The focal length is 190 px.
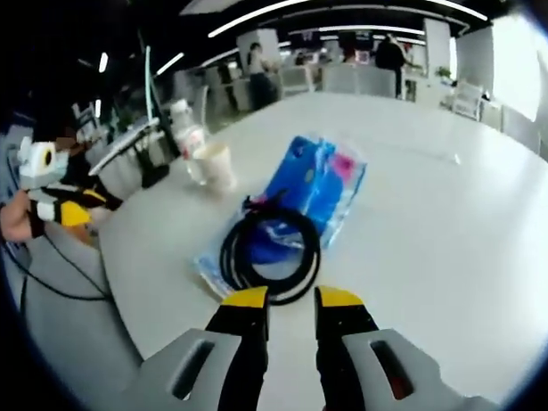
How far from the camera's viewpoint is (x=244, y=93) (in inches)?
128.70

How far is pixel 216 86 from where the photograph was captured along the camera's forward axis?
11.032 ft

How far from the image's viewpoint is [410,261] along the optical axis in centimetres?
16.3

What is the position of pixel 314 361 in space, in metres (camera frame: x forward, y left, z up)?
(0.119, -0.032, -0.136)

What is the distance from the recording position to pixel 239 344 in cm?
5.2

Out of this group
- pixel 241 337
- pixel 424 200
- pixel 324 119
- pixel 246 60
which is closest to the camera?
pixel 241 337

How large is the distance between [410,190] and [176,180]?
489 millimetres

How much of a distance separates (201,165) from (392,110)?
67.2cm

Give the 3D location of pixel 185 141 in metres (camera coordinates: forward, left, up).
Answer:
(0.301, 0.161, 0.114)

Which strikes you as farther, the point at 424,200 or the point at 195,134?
the point at 195,134

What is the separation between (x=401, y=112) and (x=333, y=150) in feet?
1.87

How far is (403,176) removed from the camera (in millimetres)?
266

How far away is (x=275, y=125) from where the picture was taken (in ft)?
1.84

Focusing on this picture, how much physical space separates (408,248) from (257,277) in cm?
17.3

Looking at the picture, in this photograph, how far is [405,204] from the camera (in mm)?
223

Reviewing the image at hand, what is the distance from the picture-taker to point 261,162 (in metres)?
0.39

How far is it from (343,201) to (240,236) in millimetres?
124

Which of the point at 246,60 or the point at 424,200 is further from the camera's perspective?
the point at 246,60

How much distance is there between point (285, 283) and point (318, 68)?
11.283 feet

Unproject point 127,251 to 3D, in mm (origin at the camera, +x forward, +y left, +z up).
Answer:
(269, 276, -87)

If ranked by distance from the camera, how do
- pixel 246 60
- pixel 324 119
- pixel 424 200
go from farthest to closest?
pixel 246 60
pixel 324 119
pixel 424 200

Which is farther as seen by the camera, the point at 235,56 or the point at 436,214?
the point at 235,56

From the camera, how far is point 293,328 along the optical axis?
148mm
